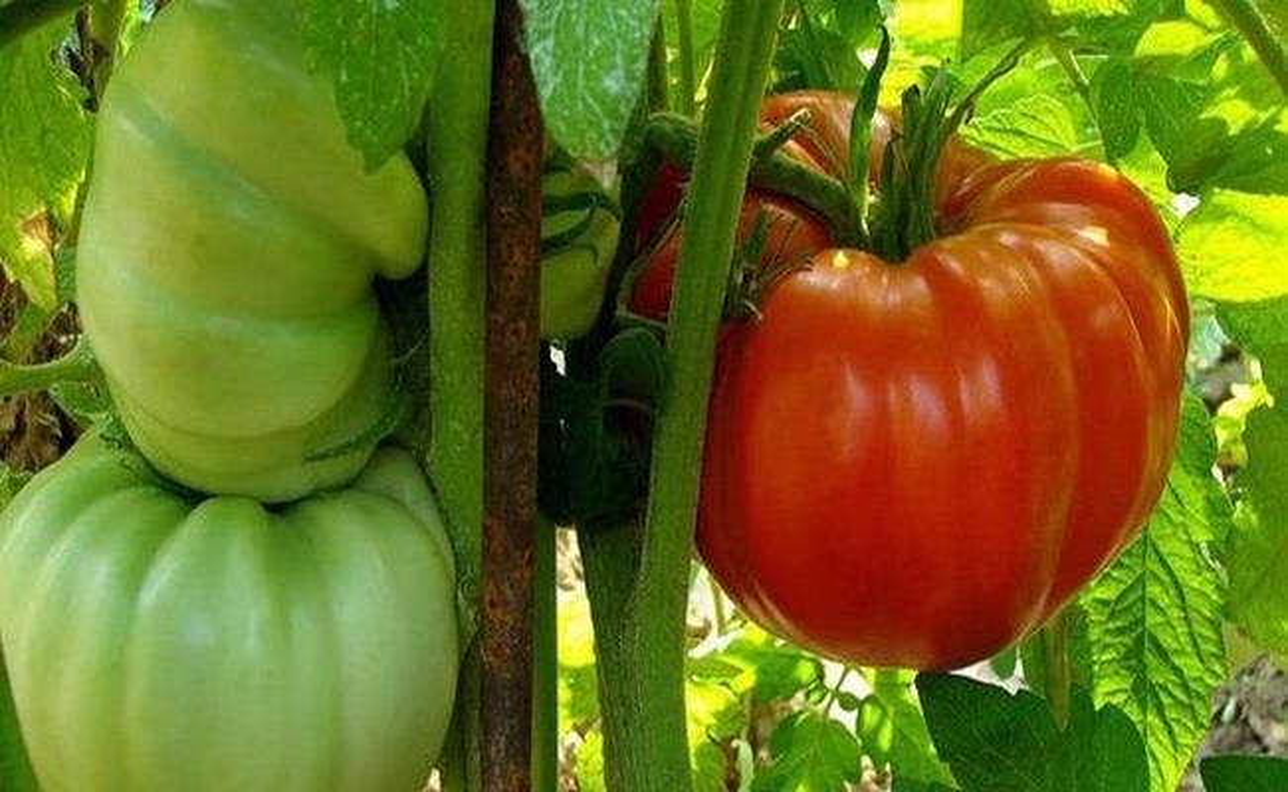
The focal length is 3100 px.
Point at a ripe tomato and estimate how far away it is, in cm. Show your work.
Pixel: (948, 418)
Opposite edges: (753, 616), (1154, 212)
Apparent span = √((1154 − 753)² + (616 − 212)²) = 569 px
True span ≈ 11.1 cm
Depth = focal length × true span ÷ apparent span = 3100 × 11.1 ÷ 569 = 60.5 cm
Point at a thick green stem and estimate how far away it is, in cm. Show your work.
Pixel: (767, 175)
Opposite edges: (648, 121), (862, 222)
Apparent span = √((862 − 648)² + (222 − 121)²) = 237 px
True span ≈ 4.8 cm
Depth = focal length × true span ÷ apparent span = 3100 × 4.8 ÷ 237 = 62.8 cm
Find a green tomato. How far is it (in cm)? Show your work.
Pixel: (573, 248)
Opposite edges: (571, 337), (577, 163)
Apparent span = √((577 − 571)² + (337 − 163)²) = 174 px
True span ≈ 3.4 cm
Depth = focal length × true span ÷ apparent span = 3100 × 3.4 ÷ 174 = 60.6 cm
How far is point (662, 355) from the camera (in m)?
0.60
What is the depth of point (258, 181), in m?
0.56
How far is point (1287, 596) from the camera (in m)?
0.71
